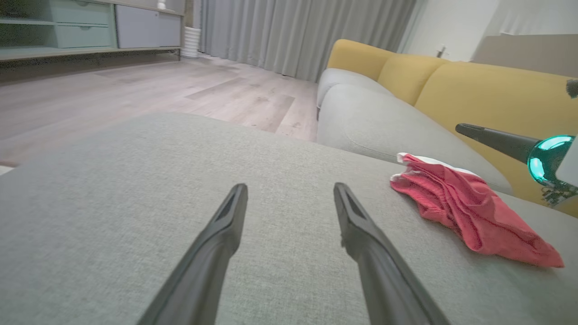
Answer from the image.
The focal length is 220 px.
How much further away from here is the point at (338, 68) than the point at (458, 294) in centimeters? Roughly is fine. Don't use digits. Two hundred forty-six centimetres
How much further away from here is the point at (363, 69) than the point at (238, 93) in centimeters? Roughly is fine. Don't use digits. Fifty-eight centimetres
How much further away from here is the point at (100, 118) than the point at (516, 187) in centimeters? Roughly is fine. Don't use digits. Forty-one centimetres
Work out how far the point at (238, 93) is from the point at (100, 118). I need it in centimeters. Roughly is fine. Don't use digits. One hundred fourteen centimetres
